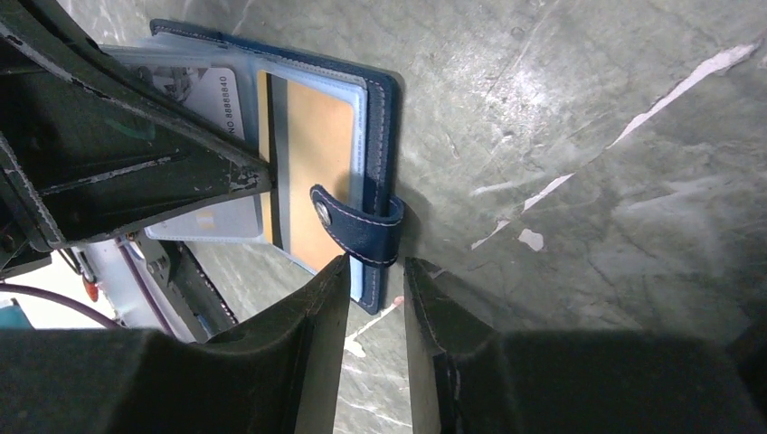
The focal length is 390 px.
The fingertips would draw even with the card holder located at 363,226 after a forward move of 0.5 cm.
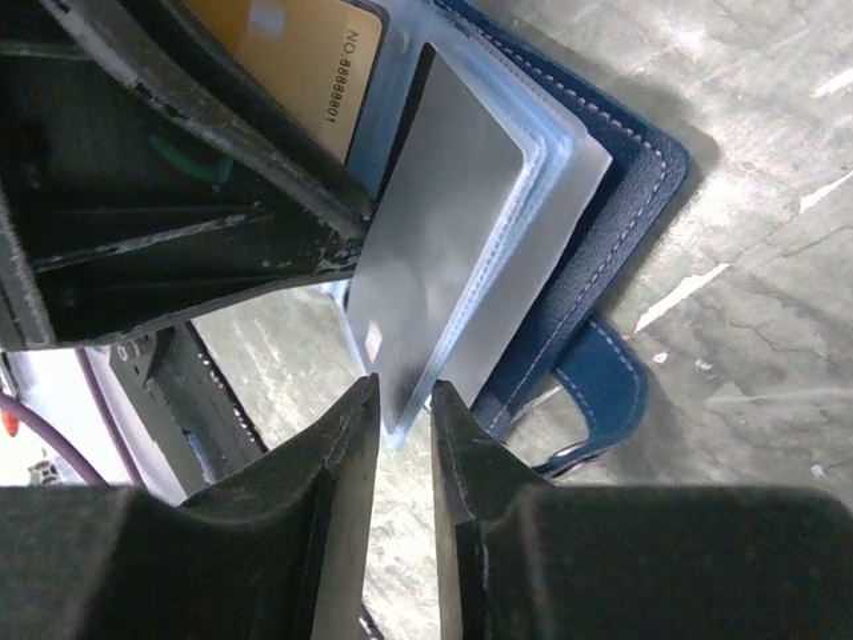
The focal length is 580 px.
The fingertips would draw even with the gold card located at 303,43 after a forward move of 6.0 cm.
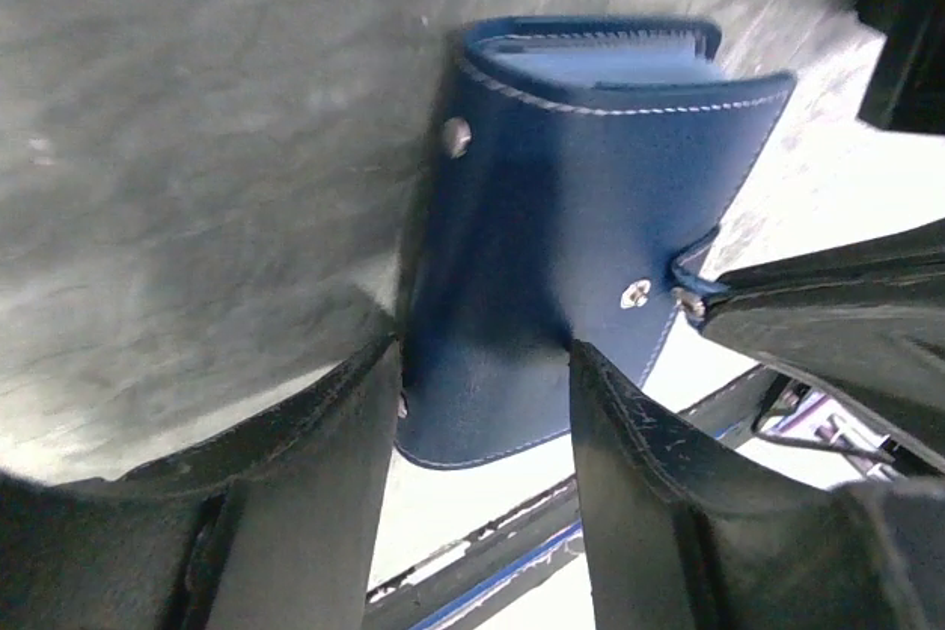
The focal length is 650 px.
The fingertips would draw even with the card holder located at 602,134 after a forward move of 0.9 cm.
